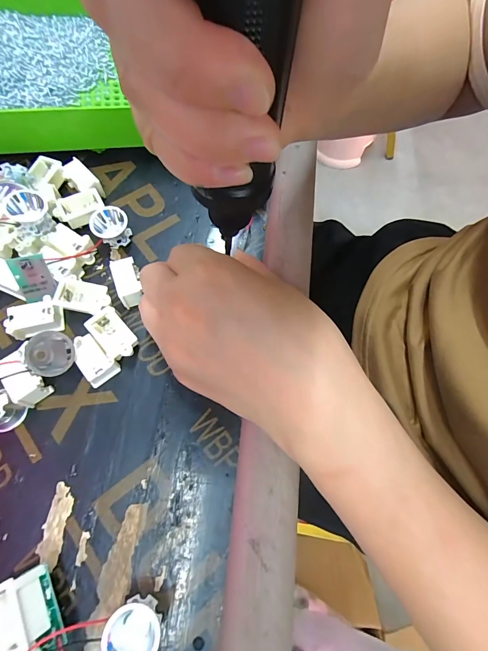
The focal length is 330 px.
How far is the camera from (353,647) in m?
0.446

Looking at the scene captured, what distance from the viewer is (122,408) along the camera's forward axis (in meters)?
0.187

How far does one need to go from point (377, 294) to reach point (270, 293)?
6.67 inches

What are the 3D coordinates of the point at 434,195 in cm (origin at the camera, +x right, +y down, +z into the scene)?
(67.9, -46.2, 114.2)

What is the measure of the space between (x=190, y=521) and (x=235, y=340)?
10.0cm

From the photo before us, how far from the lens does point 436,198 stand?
1.146 m

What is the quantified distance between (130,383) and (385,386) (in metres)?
0.189

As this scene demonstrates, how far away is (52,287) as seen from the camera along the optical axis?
0.198 metres

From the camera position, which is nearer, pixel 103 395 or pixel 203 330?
pixel 203 330

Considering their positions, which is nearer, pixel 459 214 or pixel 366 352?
pixel 366 352

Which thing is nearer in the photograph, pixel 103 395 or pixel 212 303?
pixel 212 303

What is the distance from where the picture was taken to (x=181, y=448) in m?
0.181

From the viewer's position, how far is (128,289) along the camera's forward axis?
194mm

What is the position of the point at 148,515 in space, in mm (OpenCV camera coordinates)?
(-48, 96, 170)

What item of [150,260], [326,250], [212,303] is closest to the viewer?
[212,303]

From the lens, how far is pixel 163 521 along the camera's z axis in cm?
17.0

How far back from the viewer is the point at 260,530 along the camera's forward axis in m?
0.161

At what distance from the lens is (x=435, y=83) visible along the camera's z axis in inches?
9.28

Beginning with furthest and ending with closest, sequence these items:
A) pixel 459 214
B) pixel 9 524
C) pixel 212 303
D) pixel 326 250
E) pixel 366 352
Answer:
pixel 459 214 > pixel 326 250 > pixel 366 352 > pixel 9 524 > pixel 212 303

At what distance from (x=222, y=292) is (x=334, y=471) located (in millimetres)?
93

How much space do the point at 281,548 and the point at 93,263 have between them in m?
0.195

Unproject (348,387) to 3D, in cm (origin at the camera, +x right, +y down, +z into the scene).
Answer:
(4.6, 2.7, 14.5)

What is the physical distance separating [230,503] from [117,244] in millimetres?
172
